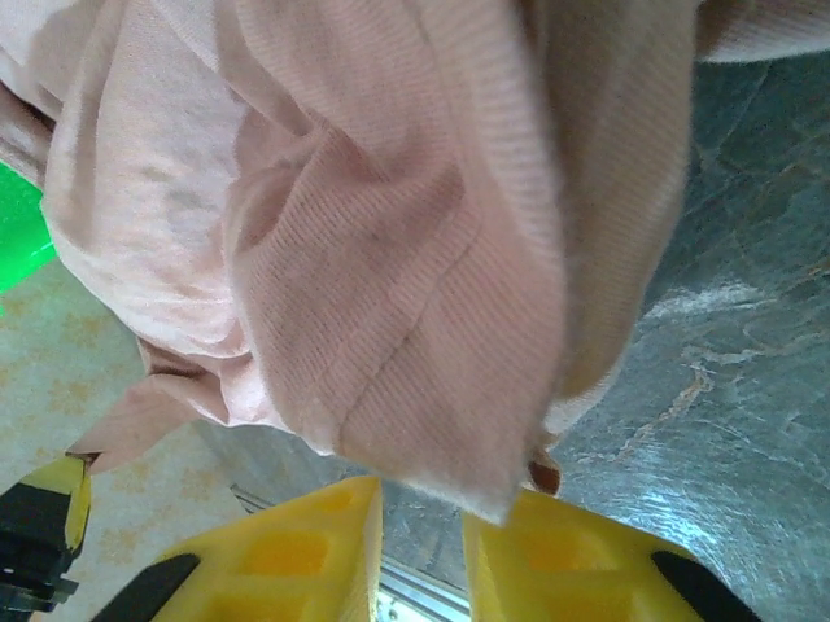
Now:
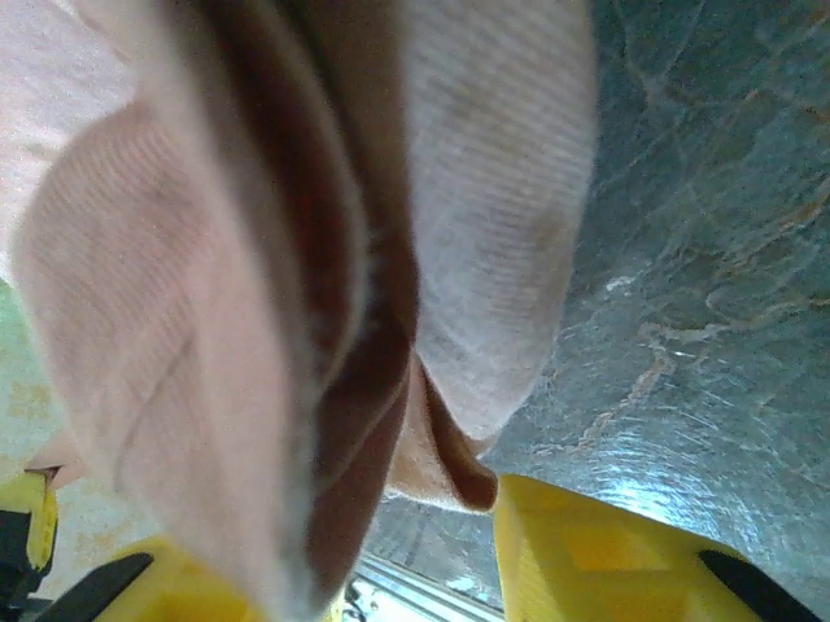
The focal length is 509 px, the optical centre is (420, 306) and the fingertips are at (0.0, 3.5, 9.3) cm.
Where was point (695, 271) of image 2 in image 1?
[735, 304]
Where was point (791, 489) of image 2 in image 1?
[813, 497]
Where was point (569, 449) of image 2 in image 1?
[610, 457]
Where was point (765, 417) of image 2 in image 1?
[792, 432]
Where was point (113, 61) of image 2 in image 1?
[227, 101]
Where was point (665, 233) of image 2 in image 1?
[711, 272]
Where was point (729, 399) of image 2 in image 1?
[760, 415]
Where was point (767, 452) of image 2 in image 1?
[793, 463]
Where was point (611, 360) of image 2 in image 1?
[655, 378]
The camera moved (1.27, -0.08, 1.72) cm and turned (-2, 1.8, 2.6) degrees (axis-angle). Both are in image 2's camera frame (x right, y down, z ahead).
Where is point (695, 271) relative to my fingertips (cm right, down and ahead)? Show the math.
In image 1: (735, 304)
Lens distortion: small
Without the rotation = (735, 304) rotated by (2, -1.8, -2.6) degrees = (713, 273)
Shift in x = 713 − 695 = 18 px
Pixels from centre = 713 − 420 = 293 px
Depth = (focal length × move right − pixels from centre × move ahead) ÷ shift = (509 × 1.27 − 293 × 1.72) ÷ 18 = (646.43 − 503.96) ÷ 18 = 142.47 ÷ 18 = 7.9 cm
Right of the camera = (x − centre x) × depth ÷ focal length = (695 − 420) × 7.9 ÷ 509 = 4.3 cm
Down from the camera = (y − centre y) × depth ÷ focal length = (271 − 306) × 7.9 ÷ 509 = -0.5 cm
Offset = (right, down, depth) − fingertips = (4.3, -0.5, 7.9) − (0.0, 3.5, 9.3) = (4.3, -4.0, -1.4) cm
Would closing now pinch that exact spot? no
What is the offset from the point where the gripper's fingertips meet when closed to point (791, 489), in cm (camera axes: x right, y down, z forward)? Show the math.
In image 1: (813, 497)
Lens distortion: small
Without the rotation = (813, 497) rotated by (2, -1.8, -2.6) degrees = (791, 456)
Shift in y = 456 − 489 = -33 px
Pixels from centre = 456 − 306 = 150 px
Depth = (focal length × move down − pixels from centre × move ahead) ÷ shift = (509 × (-0.08) − 150 × 1.72) ÷ (-33) = (-40.72 − 258) ÷ (-33) = -298.72 ÷ (-33) = 9.1 cm
Right of the camera = (x − centre x) × depth ÷ focal length = (791 − 420) × 9.1 ÷ 509 = 6.6 cm
Down from the camera = (y − centre y) × depth ÷ focal length = (489 − 306) × 9.1 ÷ 509 = 3.3 cm
Offset = (right, down, depth) − fingertips = (6.6, 3.3, 9.1) − (0.0, 3.5, 9.3) = (6.6, -0.2, -0.2) cm
Would closing now pinch that exact spot? no
